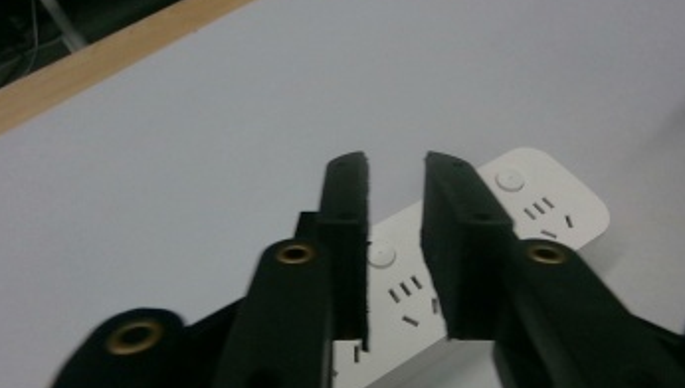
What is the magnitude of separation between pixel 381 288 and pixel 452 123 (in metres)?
0.152

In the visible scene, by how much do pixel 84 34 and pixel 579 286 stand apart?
5.734ft

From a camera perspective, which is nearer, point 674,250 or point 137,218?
point 674,250

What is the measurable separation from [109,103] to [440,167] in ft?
1.147

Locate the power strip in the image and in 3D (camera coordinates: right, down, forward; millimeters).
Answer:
(539,202), at (105, 5, 223)

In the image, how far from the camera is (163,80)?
0.380 meters

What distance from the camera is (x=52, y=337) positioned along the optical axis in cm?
24.6

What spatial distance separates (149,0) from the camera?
5.150 feet

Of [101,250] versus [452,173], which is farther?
[101,250]

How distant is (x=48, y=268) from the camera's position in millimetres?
275

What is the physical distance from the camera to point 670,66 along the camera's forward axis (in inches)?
12.50

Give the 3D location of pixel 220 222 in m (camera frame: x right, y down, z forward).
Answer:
(-0.078, 0.019, 0.280)

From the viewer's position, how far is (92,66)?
0.423 m

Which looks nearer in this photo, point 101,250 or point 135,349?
point 135,349

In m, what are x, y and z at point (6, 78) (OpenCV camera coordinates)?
(-1.041, -0.359, 1.396)

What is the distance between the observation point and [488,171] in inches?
9.41

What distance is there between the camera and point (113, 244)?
28.0cm

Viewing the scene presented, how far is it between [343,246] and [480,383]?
0.525 ft
